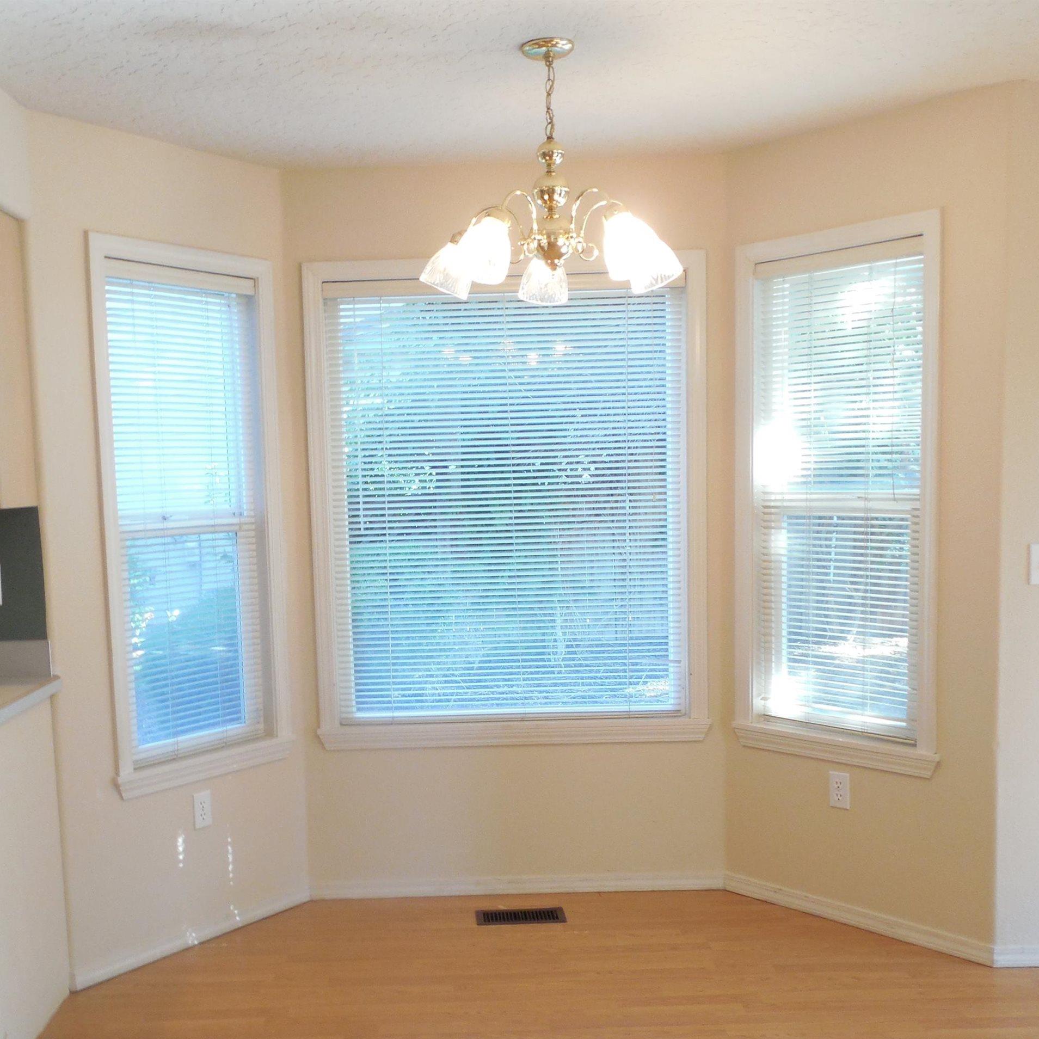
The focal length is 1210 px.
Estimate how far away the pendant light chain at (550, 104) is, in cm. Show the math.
Opposite edges: (550, 56), (550, 141)
Actual span ≈ 20.7 cm
Apparent span = 141 - 56 = 85 px
Depth = focal length · actual span / apparent span = 1210 · 20.7 / 85 = 294.7 cm
